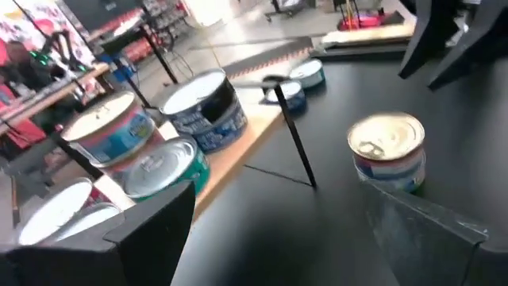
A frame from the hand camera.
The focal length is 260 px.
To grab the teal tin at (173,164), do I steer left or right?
Left
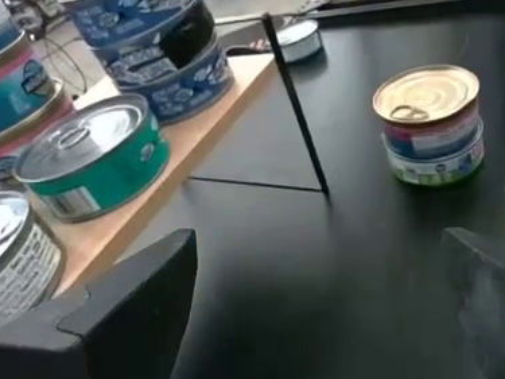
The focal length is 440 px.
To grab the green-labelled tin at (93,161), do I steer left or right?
Left
